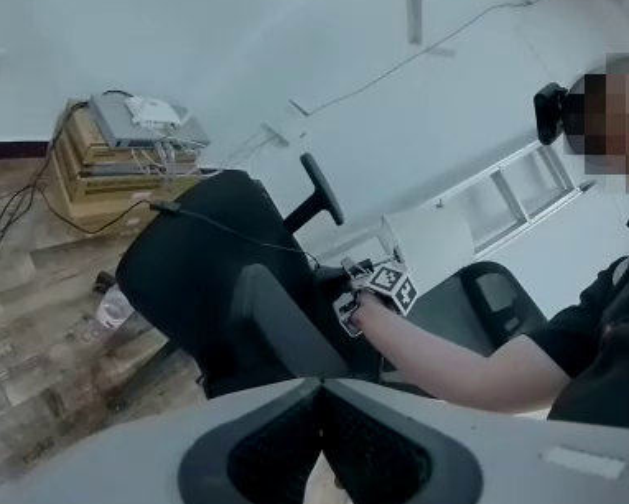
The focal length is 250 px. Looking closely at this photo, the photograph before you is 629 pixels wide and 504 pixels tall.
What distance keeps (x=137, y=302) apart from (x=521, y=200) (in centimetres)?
168.6

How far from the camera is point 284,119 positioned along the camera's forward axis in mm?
1256

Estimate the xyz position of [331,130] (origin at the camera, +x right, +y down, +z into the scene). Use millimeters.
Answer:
(97, -697, 1351)

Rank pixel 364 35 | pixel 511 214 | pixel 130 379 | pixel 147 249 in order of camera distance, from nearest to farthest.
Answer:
1. pixel 147 249
2. pixel 130 379
3. pixel 364 35
4. pixel 511 214

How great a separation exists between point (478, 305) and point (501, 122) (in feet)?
3.469

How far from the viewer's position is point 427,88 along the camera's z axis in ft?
3.724

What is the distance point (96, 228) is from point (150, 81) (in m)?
0.554

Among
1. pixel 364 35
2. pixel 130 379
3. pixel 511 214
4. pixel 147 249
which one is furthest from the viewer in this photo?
pixel 511 214

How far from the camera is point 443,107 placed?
114.2 cm

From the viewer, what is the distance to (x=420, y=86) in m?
1.143

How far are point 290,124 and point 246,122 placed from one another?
26.5 cm

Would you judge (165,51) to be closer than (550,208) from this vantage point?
Yes

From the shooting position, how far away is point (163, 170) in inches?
31.80

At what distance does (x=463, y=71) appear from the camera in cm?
104.7

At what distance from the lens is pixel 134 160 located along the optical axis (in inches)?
26.92

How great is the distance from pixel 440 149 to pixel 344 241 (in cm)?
77.4

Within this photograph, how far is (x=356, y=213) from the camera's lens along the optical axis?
1476mm

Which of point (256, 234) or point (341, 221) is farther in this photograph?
point (341, 221)

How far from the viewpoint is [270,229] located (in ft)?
2.242

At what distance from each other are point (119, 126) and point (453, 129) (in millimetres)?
1471

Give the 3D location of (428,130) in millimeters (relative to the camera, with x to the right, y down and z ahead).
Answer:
(617, -661, 1206)

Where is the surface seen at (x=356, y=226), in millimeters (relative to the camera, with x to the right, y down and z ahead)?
(256, -157, 1500)

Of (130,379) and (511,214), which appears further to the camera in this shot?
(511,214)
